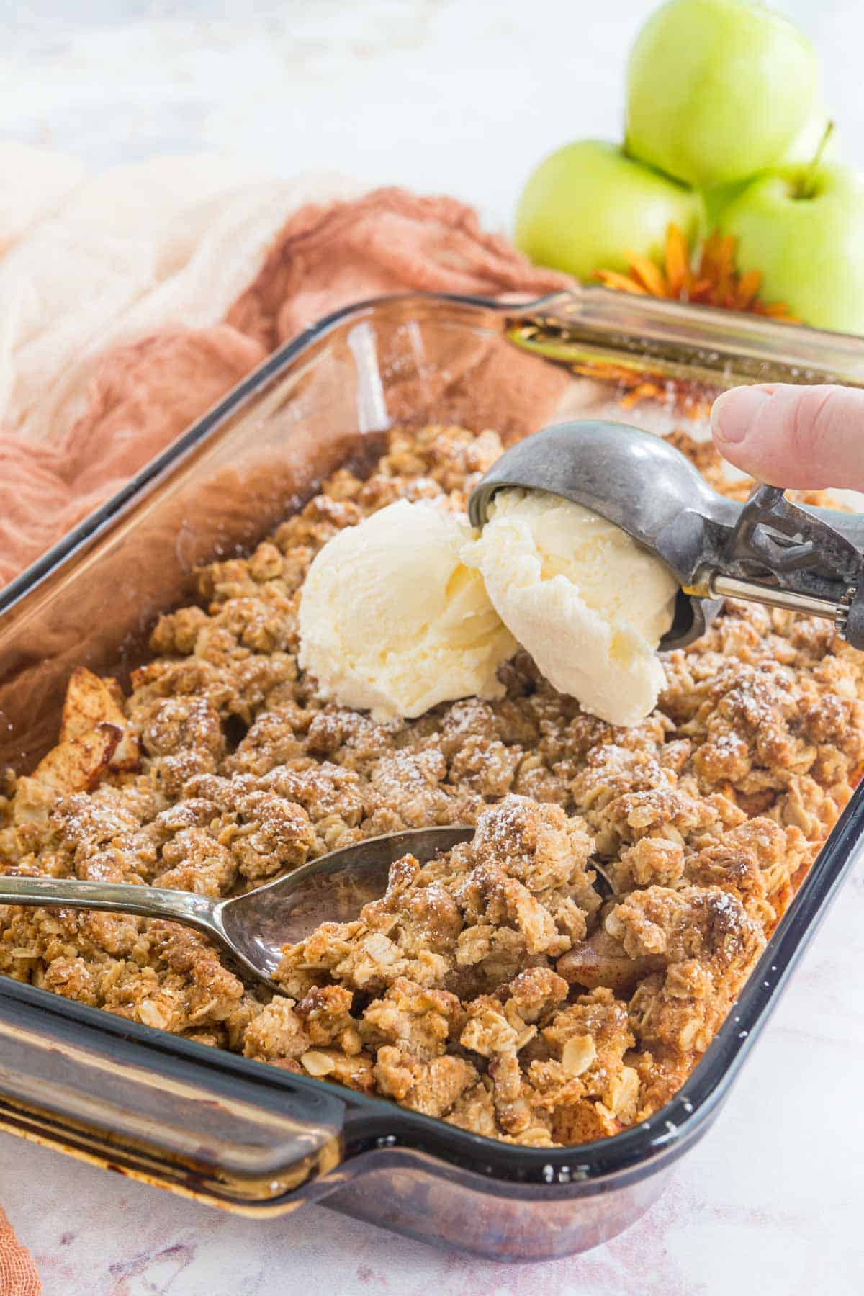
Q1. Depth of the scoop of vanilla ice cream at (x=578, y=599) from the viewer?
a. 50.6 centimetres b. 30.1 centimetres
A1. a. 50.6 centimetres

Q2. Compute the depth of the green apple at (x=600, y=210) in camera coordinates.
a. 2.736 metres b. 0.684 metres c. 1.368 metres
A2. b. 0.684 metres

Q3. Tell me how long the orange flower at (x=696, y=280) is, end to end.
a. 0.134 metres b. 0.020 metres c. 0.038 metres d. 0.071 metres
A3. d. 0.071 metres

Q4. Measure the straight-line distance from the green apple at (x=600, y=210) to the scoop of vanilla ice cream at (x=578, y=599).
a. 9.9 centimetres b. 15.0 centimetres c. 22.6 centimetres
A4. c. 22.6 centimetres

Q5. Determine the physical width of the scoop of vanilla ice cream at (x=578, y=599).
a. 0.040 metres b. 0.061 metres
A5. a. 0.040 metres

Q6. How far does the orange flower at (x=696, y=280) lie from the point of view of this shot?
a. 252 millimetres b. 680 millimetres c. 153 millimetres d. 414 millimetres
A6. b. 680 millimetres

